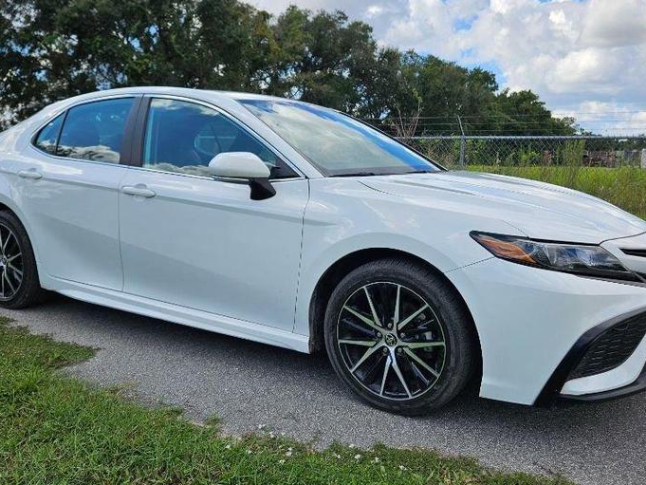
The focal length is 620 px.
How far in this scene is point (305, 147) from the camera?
3.43 m

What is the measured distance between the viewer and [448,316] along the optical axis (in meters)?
2.75

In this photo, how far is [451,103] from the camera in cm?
5778

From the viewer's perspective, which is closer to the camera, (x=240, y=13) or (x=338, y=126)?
(x=338, y=126)

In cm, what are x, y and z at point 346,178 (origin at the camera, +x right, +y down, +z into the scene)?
(12, -33, 323)

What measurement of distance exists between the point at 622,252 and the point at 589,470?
92 centimetres

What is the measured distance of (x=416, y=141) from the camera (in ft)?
35.4

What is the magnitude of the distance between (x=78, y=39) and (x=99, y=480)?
27.3 meters

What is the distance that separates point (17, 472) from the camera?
2286 mm

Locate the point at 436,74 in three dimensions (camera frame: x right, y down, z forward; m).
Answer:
(10.48, -15.46, 57.30)

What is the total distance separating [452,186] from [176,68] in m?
24.8

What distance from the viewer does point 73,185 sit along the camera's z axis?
4.05 metres

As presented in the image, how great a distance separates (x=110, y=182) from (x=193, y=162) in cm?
62

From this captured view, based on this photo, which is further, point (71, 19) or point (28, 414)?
point (71, 19)

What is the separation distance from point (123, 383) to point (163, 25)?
24.9 m

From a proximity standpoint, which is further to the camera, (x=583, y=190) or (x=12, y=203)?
(x=583, y=190)

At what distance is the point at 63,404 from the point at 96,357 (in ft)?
2.90

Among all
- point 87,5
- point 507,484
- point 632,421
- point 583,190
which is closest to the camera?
point 507,484

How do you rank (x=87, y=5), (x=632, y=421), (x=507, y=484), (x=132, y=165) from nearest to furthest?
(x=507, y=484) < (x=632, y=421) < (x=132, y=165) < (x=87, y=5)

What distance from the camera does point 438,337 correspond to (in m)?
2.84

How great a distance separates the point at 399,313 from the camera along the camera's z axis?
291cm

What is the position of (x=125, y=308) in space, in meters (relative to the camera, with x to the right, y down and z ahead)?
(-1.23, 0.41, 3.91)

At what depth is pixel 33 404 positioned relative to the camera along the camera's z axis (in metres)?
2.85
